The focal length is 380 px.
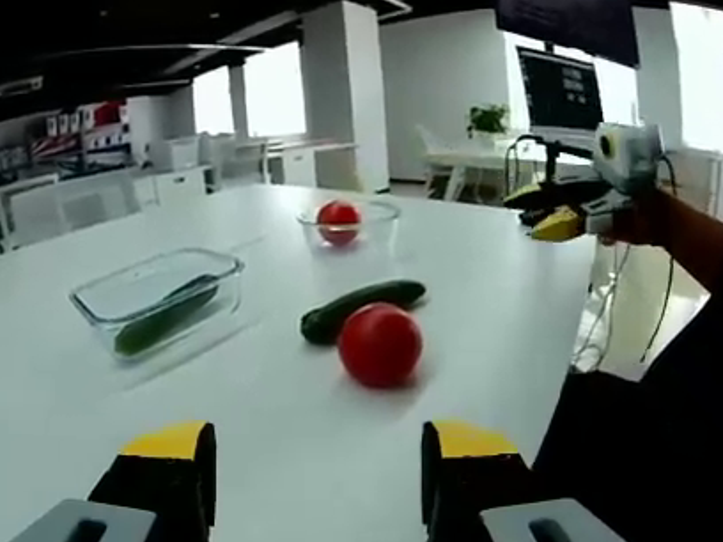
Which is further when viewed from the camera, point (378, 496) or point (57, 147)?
point (57, 147)

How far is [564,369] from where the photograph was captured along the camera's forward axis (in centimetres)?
30.1

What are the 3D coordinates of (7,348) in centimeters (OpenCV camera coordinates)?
(-44.0, 11.2, 30.9)

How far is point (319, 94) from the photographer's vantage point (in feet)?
14.062

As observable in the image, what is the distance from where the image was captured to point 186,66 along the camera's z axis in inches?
202.86

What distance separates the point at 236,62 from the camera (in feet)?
16.761

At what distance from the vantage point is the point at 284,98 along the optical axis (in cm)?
497.6

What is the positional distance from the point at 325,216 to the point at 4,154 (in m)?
6.166

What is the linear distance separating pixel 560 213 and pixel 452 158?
7.059 ft

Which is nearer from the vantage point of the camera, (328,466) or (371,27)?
(328,466)

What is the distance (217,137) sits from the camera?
2.583 metres

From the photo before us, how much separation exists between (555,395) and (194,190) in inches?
104.43

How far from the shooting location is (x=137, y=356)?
0.332 meters

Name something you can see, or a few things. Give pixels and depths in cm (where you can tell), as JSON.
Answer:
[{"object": "rectangular glass container", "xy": [110, 293]}, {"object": "loose dark green cucumber", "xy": [341, 314]}, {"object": "monitor", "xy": [559, 94], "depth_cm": 85.4}, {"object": "white table", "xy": [4, 413]}, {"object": "loose red tomato", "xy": [380, 344], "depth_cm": 29.1}, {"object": "round glass bowl", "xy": [380, 215]}]

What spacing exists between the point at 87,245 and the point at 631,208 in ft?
3.386

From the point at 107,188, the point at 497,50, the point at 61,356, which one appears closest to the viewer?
the point at 61,356

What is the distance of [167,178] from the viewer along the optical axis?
2253 millimetres

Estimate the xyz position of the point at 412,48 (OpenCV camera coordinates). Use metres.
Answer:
(0.765, -2.978, 4.431)
